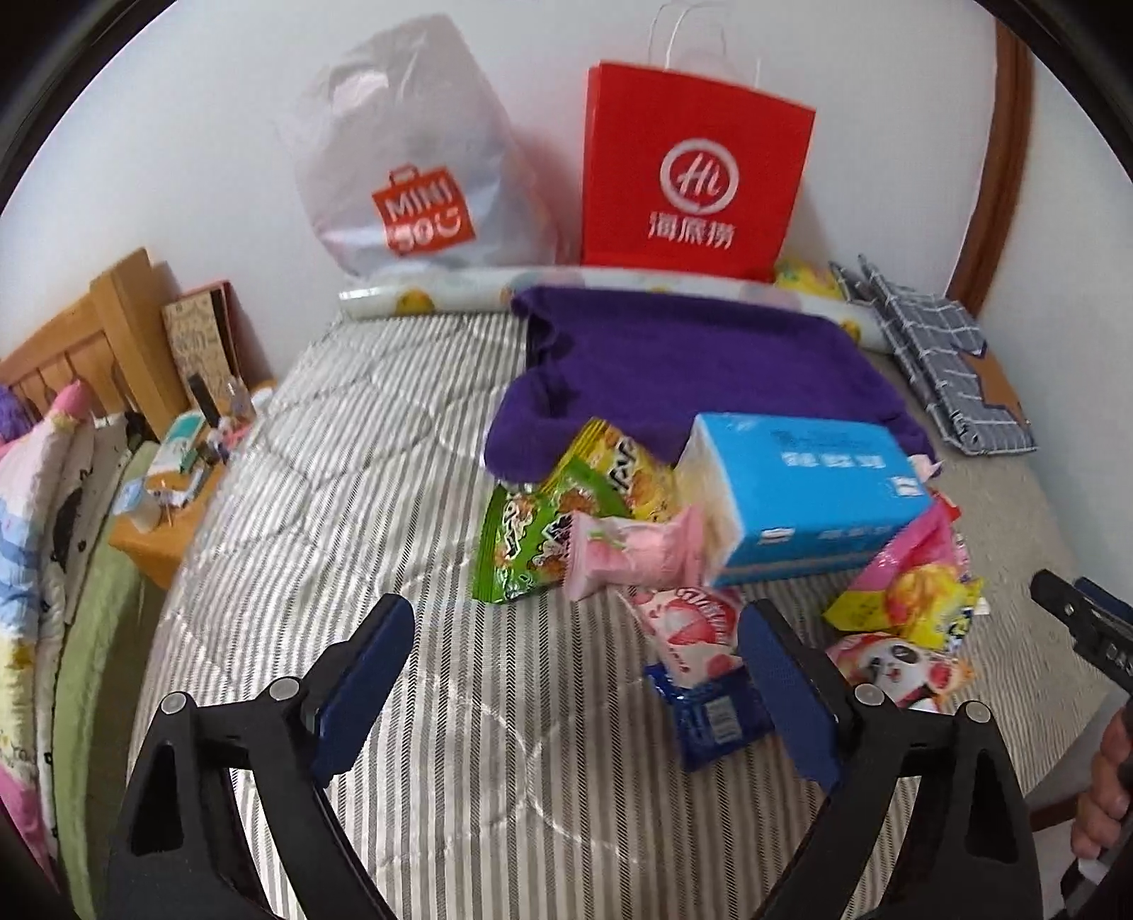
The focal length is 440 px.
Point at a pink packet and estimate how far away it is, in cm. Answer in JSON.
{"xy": [637, 552], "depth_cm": 20.2}
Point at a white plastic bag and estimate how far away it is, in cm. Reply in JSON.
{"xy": [418, 163], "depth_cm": 30.1}
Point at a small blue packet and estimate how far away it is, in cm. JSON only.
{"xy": [715, 715], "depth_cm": 16.5}
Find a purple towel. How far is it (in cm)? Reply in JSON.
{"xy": [694, 368], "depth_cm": 36.4}
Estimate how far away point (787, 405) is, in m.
0.339
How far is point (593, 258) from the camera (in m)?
0.439
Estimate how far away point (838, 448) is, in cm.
22.2
